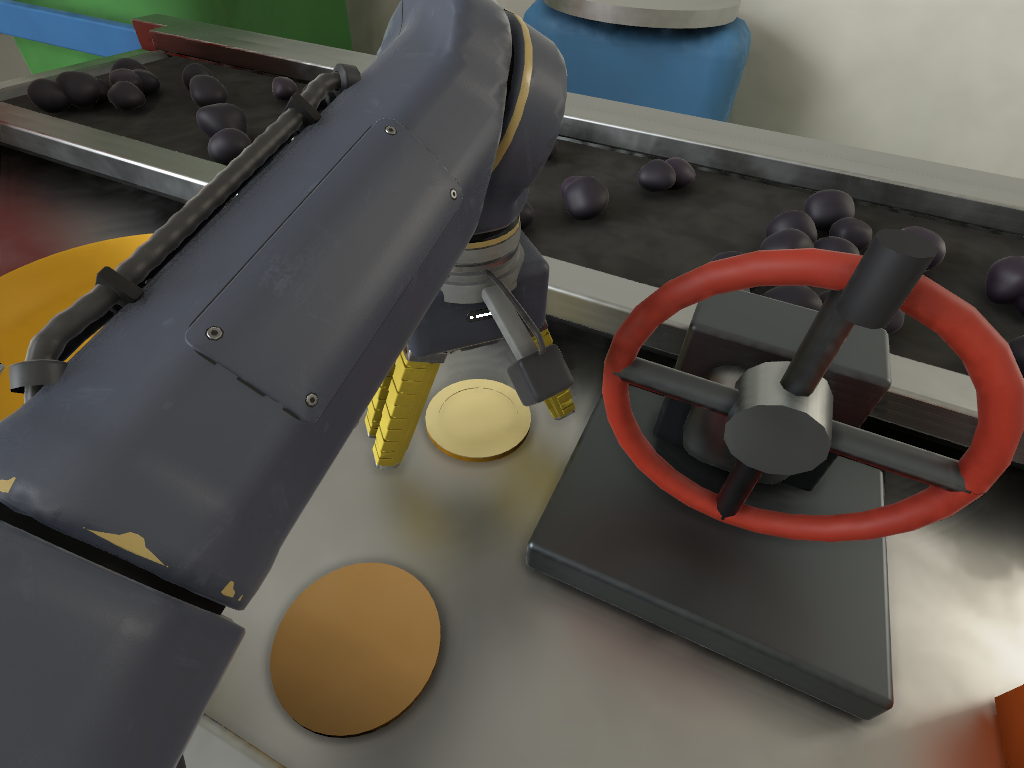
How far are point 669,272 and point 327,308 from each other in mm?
490

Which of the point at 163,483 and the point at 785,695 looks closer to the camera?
the point at 163,483

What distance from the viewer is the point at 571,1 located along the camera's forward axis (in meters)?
1.480

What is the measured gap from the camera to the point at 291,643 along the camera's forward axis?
0.324 m

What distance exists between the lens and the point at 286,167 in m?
0.177

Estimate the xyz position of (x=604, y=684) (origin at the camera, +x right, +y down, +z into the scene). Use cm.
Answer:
(5.5, 17.9, 32.0)

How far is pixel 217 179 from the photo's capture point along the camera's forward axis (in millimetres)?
167

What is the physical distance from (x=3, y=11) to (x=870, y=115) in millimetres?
3289

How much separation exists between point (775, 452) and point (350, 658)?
0.881 feet

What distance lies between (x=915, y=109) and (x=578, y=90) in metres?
1.192

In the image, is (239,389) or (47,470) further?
(239,389)

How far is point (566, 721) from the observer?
30.6cm

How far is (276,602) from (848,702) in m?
0.347

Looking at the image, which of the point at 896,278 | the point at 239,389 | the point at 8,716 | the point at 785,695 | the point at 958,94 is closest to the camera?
the point at 8,716

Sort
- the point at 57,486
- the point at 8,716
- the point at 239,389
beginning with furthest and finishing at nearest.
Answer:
the point at 239,389 → the point at 57,486 → the point at 8,716

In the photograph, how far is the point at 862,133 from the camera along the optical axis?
6.459ft

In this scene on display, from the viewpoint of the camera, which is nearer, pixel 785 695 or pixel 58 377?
pixel 58 377

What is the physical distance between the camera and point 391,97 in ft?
0.650

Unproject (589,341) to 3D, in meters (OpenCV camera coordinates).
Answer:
(0.079, -0.043, 0.548)

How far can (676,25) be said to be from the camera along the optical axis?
143.3 cm

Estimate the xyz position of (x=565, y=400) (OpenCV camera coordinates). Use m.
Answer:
(0.041, 0.013, 0.415)

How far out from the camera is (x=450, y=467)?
0.428 m

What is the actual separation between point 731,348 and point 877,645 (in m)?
0.192
